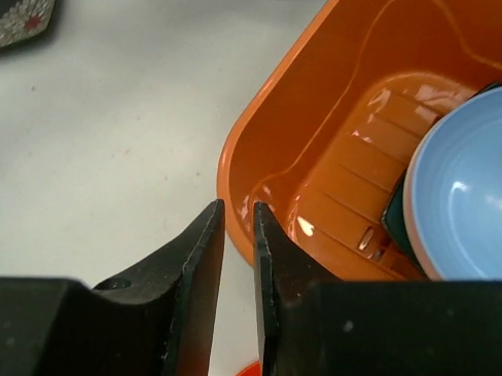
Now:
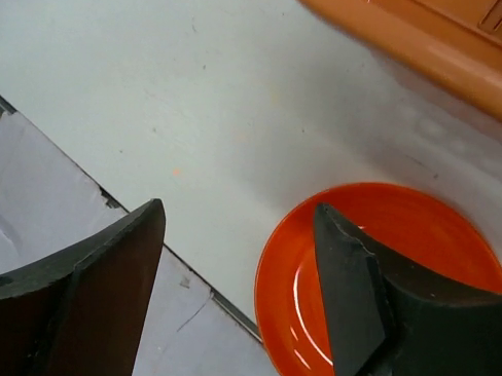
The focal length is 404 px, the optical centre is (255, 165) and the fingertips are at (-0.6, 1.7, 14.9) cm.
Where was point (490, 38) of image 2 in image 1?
[363, 256]
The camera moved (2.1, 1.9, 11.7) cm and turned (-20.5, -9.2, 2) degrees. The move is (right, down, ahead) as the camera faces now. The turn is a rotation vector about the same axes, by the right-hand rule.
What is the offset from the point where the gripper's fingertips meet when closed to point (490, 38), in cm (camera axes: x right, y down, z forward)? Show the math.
In image 1: (363, 256)
Lens distortion: small
With the camera's turn undone = (363, 256) rotated by (20.5, 9.2, -2) degrees = (435, 105)
Shift in y = 105 − 38 = 67 px
Pixels from centre = 105 − 165 = -60 px
Depth = (focal length × move down − pixels from centre × move ahead) ÷ shift = (404 × 1.9 − (-60) × 11.7) ÷ 67 = (767.6 − (-702)) ÷ 67 = 1469.6 ÷ 67 = 21.9 cm
Right of the camera ≈ 12.9 cm
Down from the camera ≈ -7.0 cm
Offset = (right, down, depth) − fingertips = (12.9, -7.0, 21.9) − (-0.6, 1.7, 14.9) = (13.5, -8.7, 7.0) cm
Between the fingers? no
